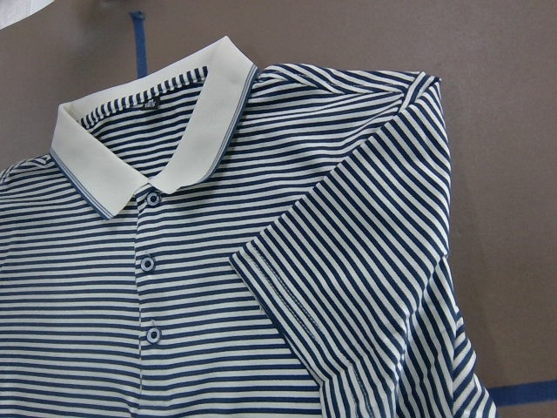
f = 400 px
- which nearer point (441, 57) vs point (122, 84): Point (441, 57).
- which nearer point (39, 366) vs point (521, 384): Point (521, 384).
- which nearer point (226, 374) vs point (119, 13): Point (226, 374).
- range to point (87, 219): 33 cm.
